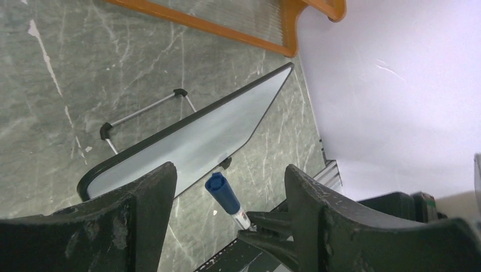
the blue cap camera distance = 150 mm
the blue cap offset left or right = left by 7 mm
